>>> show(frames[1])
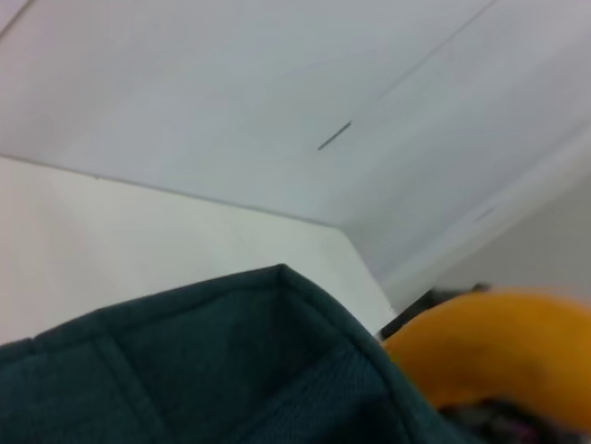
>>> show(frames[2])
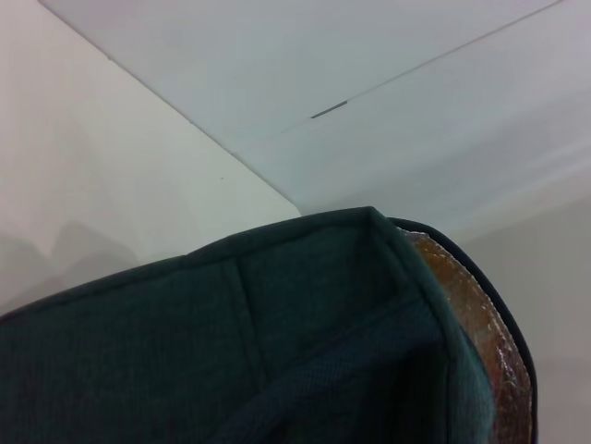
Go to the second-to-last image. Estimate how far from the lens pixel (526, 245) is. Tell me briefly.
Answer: Pixel (526, 245) appears at a camera distance of 141.1cm.
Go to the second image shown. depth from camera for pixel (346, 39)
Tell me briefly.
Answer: Along the camera's viewing axis, pixel (346, 39) is 49.4cm out.
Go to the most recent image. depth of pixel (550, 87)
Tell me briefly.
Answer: The distance between the lens and pixel (550, 87) is 70.3cm.
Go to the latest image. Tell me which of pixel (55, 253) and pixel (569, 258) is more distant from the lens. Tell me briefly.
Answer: Checking pixel (55, 253) against pixel (569, 258), the farther from the camera turns out to be pixel (569, 258).
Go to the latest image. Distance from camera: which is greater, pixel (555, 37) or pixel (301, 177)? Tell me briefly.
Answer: Checking pixel (555, 37) against pixel (301, 177), the farther from the camera turns out to be pixel (301, 177).
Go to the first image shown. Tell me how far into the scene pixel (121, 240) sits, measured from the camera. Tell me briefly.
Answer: Pixel (121, 240) is at a depth of 51.4cm.
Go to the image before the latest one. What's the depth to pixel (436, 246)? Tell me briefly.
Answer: In camera coordinates, pixel (436, 246) has a depth of 128.2cm.
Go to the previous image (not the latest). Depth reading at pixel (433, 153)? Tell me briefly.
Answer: The range from the camera to pixel (433, 153) is 86.1cm.
